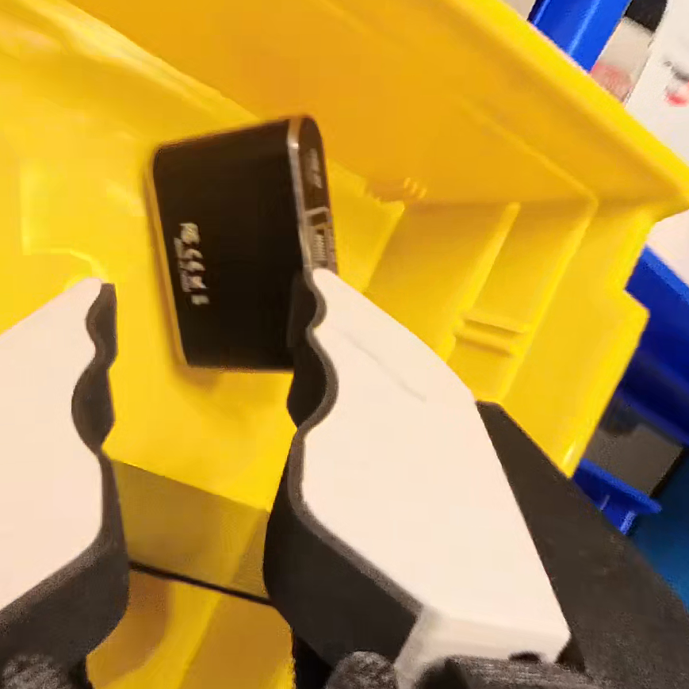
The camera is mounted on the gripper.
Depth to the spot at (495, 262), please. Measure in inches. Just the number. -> 8.5
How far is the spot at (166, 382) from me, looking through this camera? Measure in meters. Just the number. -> 0.221
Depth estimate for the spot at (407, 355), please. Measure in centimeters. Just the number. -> 10.7
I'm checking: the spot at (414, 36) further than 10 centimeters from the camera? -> yep
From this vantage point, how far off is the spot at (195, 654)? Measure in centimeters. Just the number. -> 24.5
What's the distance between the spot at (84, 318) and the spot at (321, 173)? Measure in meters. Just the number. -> 0.092
